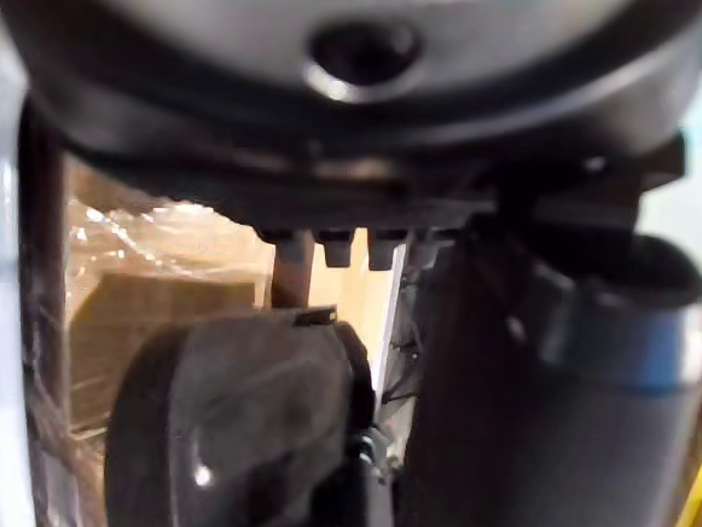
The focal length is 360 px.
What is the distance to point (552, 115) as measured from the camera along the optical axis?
4.7 cm

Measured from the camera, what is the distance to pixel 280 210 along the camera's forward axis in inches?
2.99

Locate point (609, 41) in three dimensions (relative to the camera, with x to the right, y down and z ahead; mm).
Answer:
(31, -26, 43)

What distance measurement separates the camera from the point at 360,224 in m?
0.085

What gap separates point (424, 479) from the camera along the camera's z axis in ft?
0.199

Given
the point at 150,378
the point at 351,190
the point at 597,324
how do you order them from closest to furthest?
1. the point at 597,324
2. the point at 351,190
3. the point at 150,378

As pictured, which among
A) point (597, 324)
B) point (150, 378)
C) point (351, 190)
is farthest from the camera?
point (150, 378)

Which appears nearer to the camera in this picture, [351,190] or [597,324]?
[597,324]

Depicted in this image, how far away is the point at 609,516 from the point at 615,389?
1.8 cm

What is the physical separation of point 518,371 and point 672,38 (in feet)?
0.145

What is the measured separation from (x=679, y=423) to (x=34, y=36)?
9.2 centimetres

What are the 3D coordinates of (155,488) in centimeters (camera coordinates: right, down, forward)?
(-6.3, 7.2, 11.5)

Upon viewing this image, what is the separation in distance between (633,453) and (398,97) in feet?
0.176

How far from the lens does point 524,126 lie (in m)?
0.049

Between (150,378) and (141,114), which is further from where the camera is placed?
(150,378)

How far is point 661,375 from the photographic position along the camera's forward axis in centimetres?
3.9

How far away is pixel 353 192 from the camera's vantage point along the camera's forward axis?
0.210 ft

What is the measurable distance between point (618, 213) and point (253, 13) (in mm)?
53

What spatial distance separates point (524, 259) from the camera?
46 mm

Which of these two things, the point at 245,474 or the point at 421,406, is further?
the point at 245,474

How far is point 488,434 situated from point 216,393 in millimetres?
109

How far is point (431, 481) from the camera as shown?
5.9 cm

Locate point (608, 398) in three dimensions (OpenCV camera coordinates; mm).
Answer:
(30, 16, 41)
